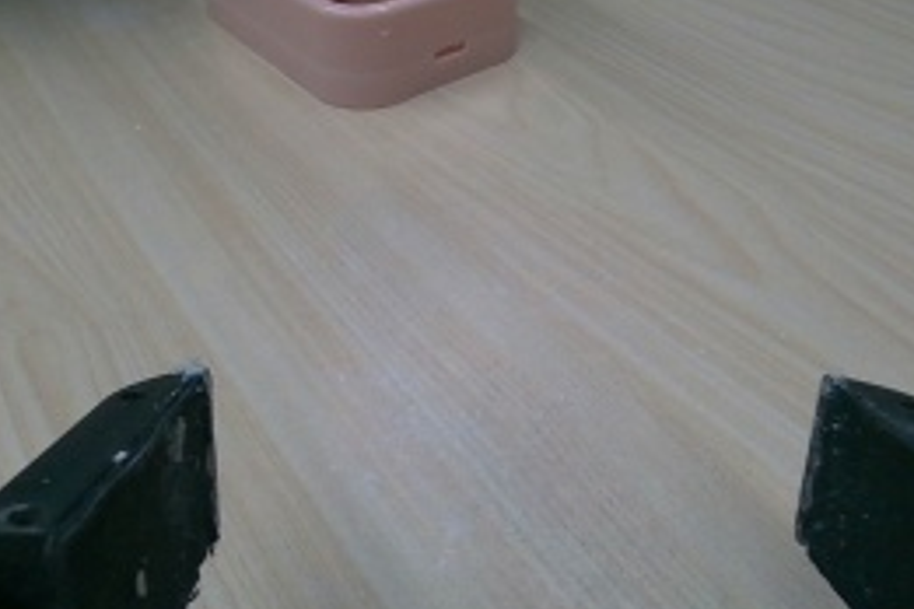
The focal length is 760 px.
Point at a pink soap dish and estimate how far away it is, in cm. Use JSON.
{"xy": [365, 54], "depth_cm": 25.3}
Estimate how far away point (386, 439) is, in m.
0.171
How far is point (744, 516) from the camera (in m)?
0.156
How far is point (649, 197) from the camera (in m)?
0.227
